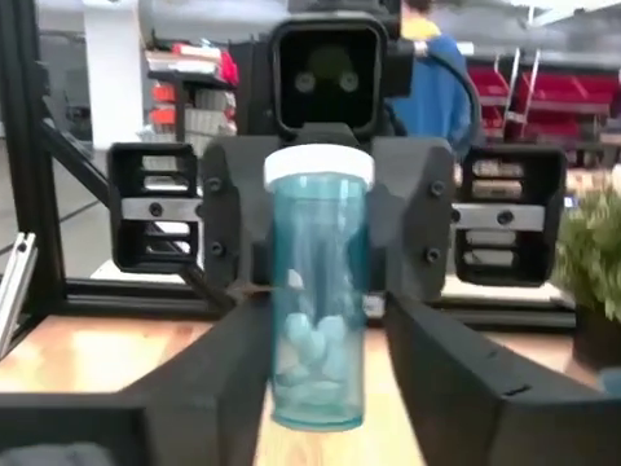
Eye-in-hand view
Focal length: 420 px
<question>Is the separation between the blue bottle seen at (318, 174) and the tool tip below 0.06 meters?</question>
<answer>yes</answer>
